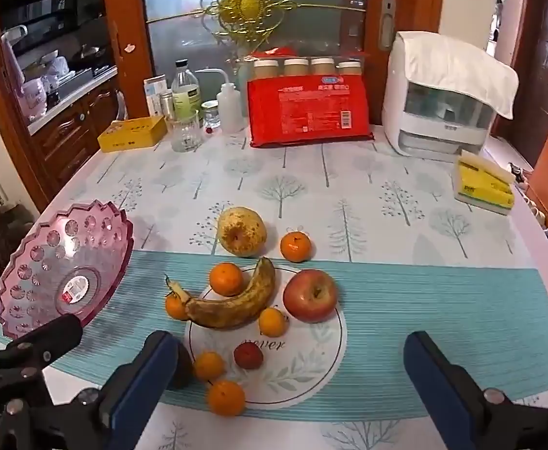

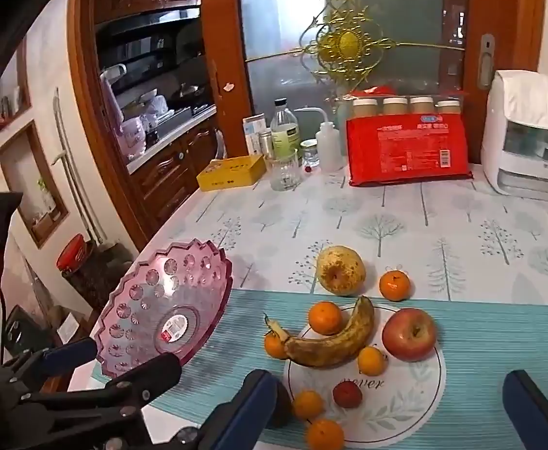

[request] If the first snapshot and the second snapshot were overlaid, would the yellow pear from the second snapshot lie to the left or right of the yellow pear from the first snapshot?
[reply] Right.
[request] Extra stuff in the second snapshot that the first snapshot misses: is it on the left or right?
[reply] Left.
